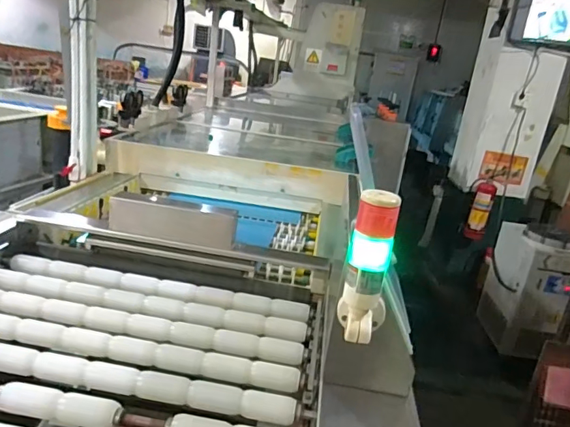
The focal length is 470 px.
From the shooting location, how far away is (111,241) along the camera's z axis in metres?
1.198

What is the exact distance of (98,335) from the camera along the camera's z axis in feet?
2.892

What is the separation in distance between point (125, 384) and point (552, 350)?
1.834 m

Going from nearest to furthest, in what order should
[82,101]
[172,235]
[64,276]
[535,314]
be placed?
[64,276] < [172,235] < [82,101] < [535,314]

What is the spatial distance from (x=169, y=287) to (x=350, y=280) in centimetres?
62.8

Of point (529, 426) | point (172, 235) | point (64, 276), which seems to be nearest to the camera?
point (64, 276)

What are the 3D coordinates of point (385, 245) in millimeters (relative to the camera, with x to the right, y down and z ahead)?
(128, 41, 592)

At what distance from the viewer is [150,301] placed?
3.333ft

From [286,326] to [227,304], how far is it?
0.161m

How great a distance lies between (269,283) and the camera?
1.141 m

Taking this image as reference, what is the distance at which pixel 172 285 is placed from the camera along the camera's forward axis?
43.79 inches

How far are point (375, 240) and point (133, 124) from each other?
69.77 inches

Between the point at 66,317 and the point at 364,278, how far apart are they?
2.140 feet

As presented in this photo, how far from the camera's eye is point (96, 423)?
0.702 metres

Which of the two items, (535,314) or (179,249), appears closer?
(179,249)

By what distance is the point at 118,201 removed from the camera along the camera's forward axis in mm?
1123

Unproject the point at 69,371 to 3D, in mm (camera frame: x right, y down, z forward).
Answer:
(-364, 267, 783)

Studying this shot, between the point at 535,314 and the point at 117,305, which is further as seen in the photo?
the point at 535,314

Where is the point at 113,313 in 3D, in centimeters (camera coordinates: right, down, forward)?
(-35.1, 20.5, 94.8)

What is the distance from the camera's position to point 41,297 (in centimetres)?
97.7

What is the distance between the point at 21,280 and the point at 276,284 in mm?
576

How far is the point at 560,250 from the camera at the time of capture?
2.462 m

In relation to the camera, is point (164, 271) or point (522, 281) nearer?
point (164, 271)
